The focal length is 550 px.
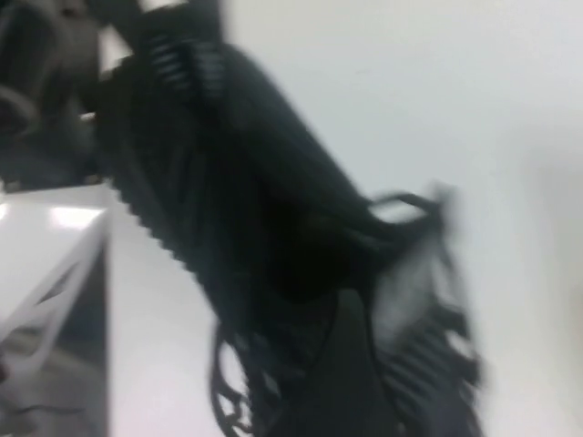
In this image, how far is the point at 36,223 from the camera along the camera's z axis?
50.9 centimetres

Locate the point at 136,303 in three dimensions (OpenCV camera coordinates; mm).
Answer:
(-126, 68, 471)

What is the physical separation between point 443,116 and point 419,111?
0.079ft

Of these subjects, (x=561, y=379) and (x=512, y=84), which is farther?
(x=512, y=84)

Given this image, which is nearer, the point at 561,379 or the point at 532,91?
the point at 561,379

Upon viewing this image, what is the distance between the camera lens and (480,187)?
0.52 metres

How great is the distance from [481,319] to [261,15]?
16.27 inches

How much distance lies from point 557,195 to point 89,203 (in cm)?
43.8

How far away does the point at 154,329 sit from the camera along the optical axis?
46.0cm

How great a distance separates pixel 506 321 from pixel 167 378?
0.927 ft

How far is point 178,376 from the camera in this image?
44.0 cm

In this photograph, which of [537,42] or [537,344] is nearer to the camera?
[537,344]

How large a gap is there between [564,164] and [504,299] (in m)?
0.16

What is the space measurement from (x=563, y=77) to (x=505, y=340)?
30.6 centimetres

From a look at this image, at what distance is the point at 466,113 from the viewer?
565mm

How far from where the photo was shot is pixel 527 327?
0.46 metres

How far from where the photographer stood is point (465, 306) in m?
0.47

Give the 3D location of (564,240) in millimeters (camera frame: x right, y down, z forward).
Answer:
(250, 14, 494)

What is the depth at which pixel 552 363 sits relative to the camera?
44.2cm

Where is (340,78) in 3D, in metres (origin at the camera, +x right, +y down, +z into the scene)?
(0.061, -0.157, 0.590)

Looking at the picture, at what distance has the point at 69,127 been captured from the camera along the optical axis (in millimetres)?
424
